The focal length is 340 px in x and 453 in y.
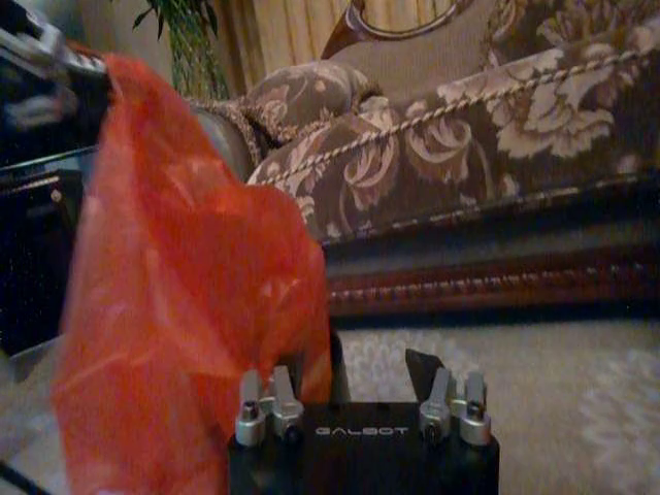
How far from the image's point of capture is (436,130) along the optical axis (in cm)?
70.1

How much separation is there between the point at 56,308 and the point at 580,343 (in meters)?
2.358

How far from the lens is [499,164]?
65.5 cm

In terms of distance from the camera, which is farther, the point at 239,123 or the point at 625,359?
the point at 239,123

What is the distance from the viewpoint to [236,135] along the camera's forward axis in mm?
1003

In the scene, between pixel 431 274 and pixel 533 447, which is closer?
pixel 533 447

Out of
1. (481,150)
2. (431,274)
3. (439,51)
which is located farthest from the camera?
(439,51)

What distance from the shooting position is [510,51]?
3.705 ft

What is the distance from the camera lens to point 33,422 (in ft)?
3.527

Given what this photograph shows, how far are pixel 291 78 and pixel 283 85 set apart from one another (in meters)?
0.031

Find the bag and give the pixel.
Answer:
(186, 288)

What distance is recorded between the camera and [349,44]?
1.686 metres

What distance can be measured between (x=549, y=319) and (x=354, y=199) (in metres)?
0.538

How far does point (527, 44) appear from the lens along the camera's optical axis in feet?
3.603

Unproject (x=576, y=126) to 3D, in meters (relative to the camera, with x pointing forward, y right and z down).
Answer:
(0.600, 0.440, -0.174)

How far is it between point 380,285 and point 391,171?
25.5 cm

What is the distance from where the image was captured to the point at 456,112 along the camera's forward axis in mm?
684

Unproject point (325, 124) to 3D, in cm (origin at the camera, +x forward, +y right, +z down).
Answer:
(95.0, -2.2, -27.8)
